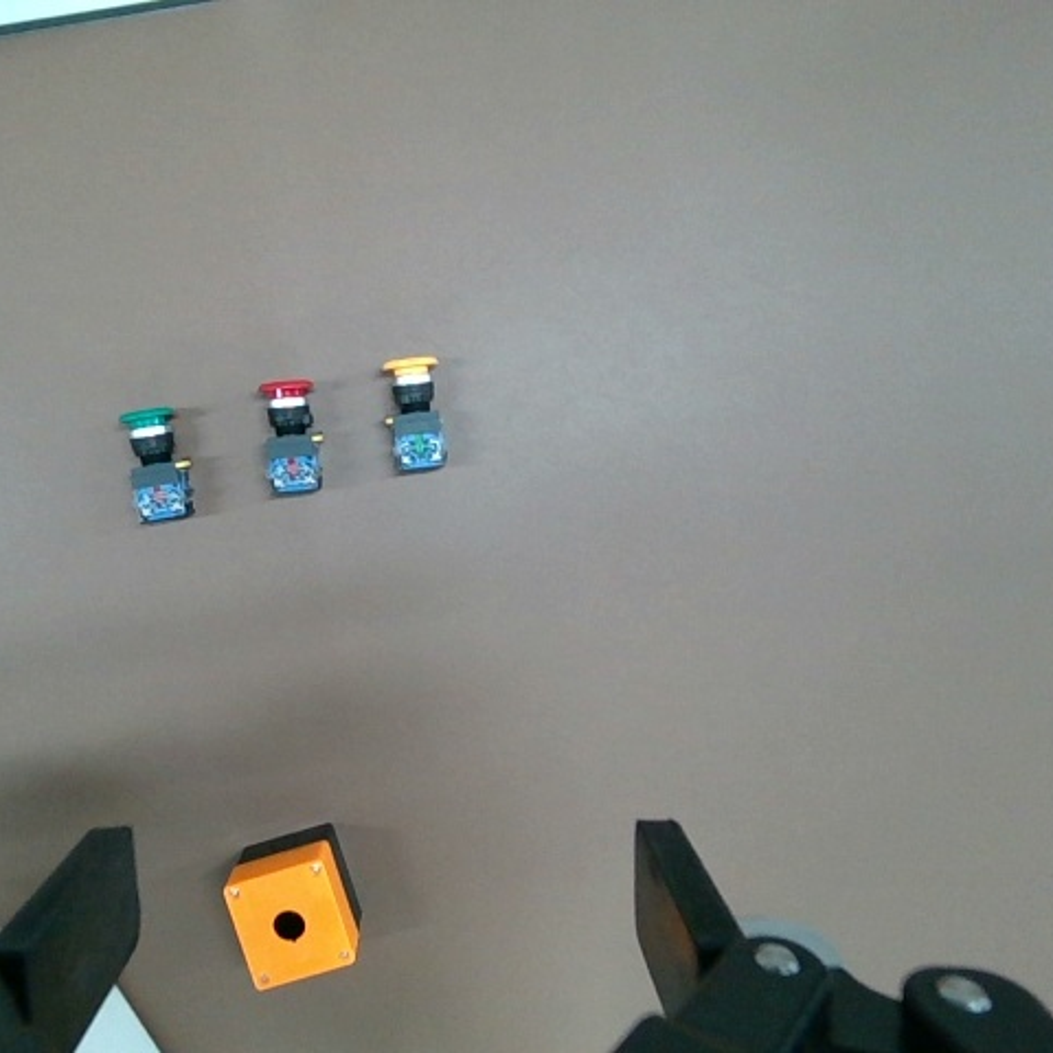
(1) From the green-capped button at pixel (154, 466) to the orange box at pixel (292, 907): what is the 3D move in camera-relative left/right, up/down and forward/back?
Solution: right 3.8 inches; down 11.9 inches; back 0.3 inches
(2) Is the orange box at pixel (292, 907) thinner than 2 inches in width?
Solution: no
